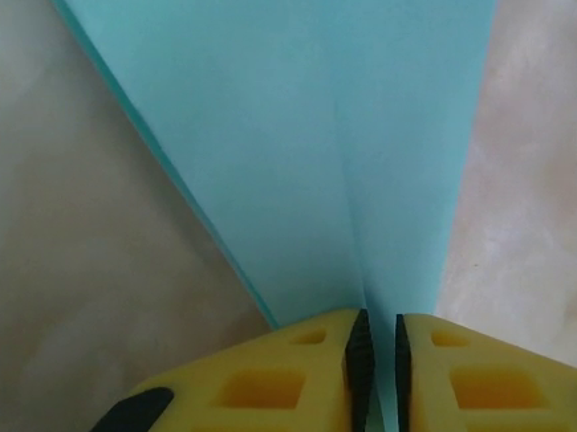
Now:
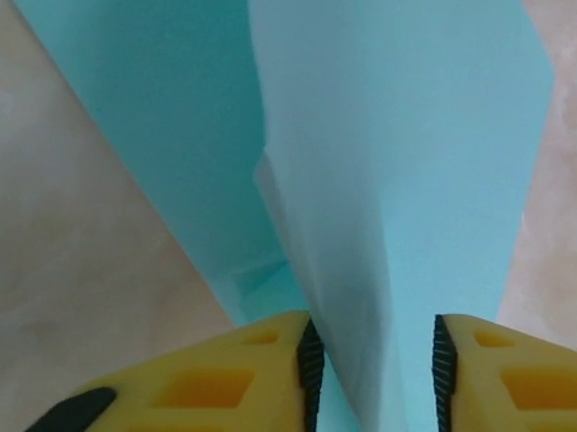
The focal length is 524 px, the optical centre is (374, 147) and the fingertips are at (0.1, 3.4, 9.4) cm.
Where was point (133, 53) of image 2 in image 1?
out of view
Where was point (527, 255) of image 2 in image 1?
[531, 148]
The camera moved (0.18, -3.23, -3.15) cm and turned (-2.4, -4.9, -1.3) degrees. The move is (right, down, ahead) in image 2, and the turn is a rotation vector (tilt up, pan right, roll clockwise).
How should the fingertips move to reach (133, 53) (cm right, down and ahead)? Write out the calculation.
In image 1: out of view, so can't triangulate
Depth ~ 10.4 cm
Right of the camera = (x - centre x) * depth / focal length = (133 - 374) * 10.4 / 524 = -4.8 cm
Down from the camera = (y - centre y) * depth / focal length = (53 - 147) * 10.4 / 524 = -1.9 cm
Offset = (right, down, depth) - fingertips = (-4.8, -1.9, 10.4) - (0.1, 3.4, 9.4) = (-4.9, -5.3, 1.0) cm
Between the fingers? no
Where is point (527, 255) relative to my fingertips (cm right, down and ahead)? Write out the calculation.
In image 1: (531, 148)
Lens distortion: small
Corrected for the turn = (531, 148) rotated by (2.4, 4.9, 1.3) degrees = (582, 130)
Parallax in y = 130 - 255 = -125 px
Pixels from centre = 130 - 147 = -17 px
Depth = (focal length * move down - pixels from centre * move ahead) / parallax = (524 * (-3.23) - (-17) * (-3.15)) / (-125) = (-1692.52 - 53.55) / (-125) = -1746.07 / (-125) = 14.0 cm
Right of the camera = (x - centre x) * depth / focal length = (527 - 374) * 14.0 / 524 = 4.1 cm
Down from the camera = (y - centre y) * depth / focal length = (255 - 147) * 14.0 / 524 = 2.9 cm
Offset = (right, down, depth) - fingertips = (4.1, 2.9, 14.0) - (0.1, 3.4, 9.4) = (4.0, -0.5, 4.6) cm
Between the fingers? no
